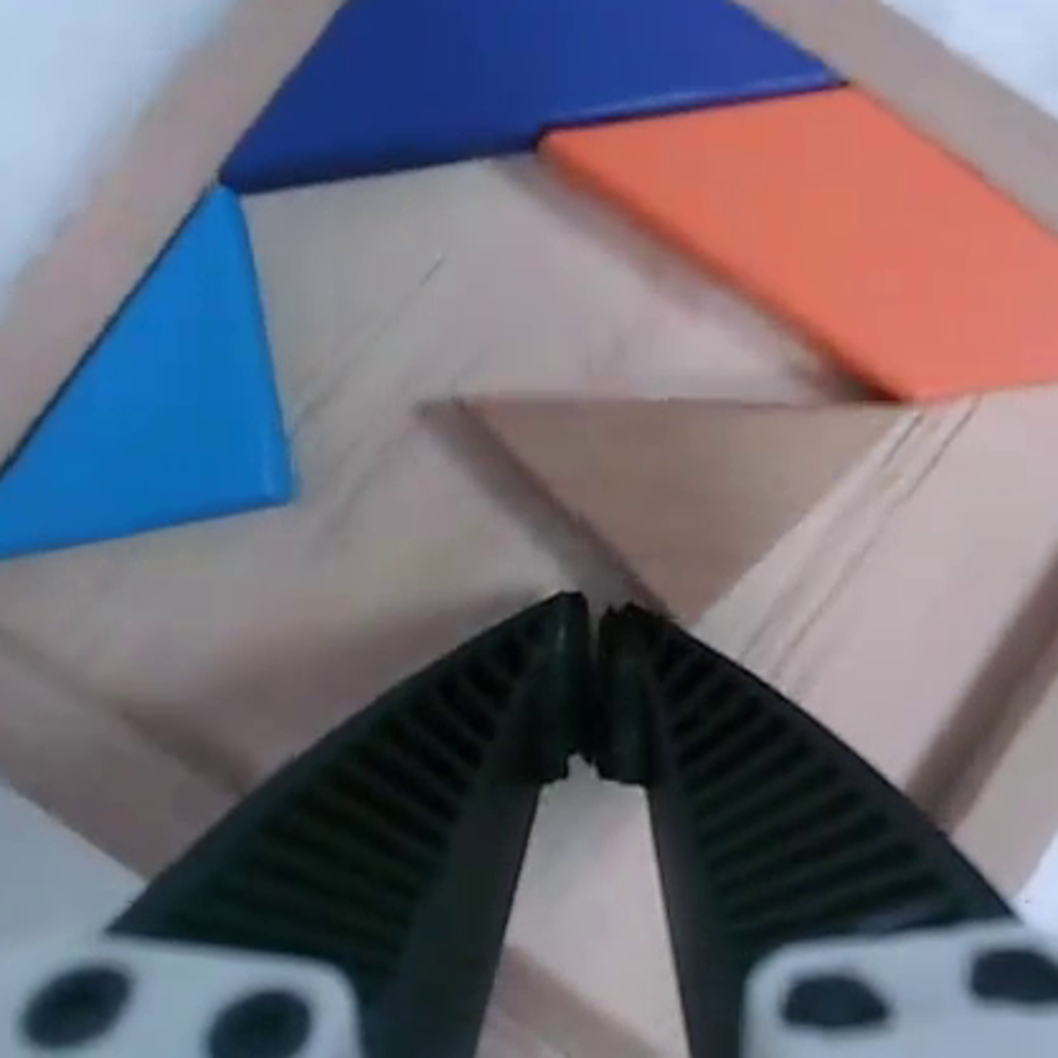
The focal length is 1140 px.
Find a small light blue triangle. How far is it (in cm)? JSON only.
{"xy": [166, 409], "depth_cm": 11.5}
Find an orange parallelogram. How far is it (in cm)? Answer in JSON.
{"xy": [874, 229], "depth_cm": 11.9}
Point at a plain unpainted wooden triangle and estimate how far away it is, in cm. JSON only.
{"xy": [683, 485], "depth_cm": 12.1}
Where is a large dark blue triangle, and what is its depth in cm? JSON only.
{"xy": [506, 39], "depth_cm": 11.9}
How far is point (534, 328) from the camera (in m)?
0.123
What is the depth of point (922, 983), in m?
0.073
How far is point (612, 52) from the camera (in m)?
0.119
